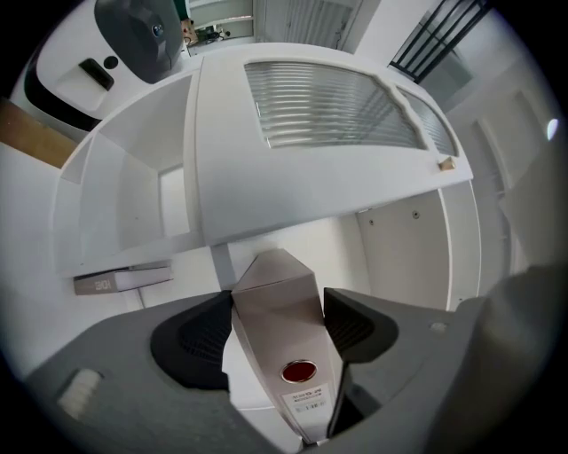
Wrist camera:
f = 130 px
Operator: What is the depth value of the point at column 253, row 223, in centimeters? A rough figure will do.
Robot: 9 centimeters
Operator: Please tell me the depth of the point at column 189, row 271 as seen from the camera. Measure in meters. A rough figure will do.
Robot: 0.31 meters
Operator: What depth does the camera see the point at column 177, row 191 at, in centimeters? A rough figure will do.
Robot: 33 centimeters
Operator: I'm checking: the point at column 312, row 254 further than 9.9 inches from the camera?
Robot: yes
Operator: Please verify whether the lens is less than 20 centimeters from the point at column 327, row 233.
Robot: no
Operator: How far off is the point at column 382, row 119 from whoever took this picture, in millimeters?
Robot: 125 millimeters
